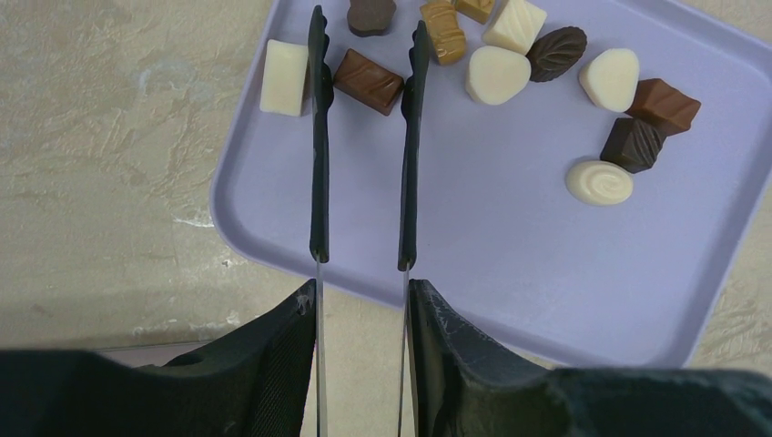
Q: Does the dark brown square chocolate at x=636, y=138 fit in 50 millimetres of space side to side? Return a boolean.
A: true
